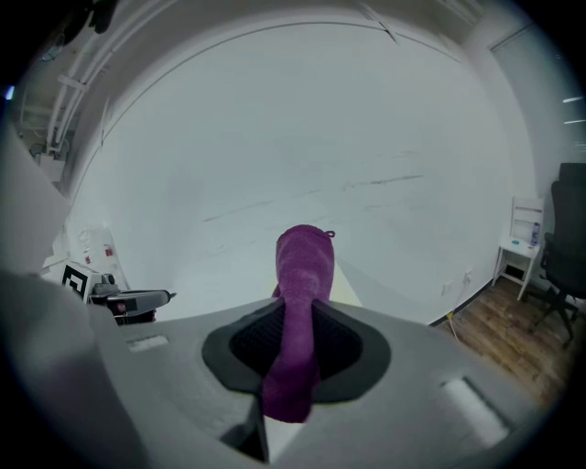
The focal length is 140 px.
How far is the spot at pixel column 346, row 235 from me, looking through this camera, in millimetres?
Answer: The depth is 553 millimetres.
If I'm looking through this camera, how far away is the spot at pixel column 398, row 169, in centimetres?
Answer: Approximately 48.8 centimetres.
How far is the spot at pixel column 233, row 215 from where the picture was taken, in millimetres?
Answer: The depth is 562 millimetres.
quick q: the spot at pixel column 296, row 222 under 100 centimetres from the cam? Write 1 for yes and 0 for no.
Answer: 1
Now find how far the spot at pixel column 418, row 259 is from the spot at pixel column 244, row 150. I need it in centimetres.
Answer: Approximately 97.4 centimetres.
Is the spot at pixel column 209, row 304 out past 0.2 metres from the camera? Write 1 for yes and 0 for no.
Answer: 1
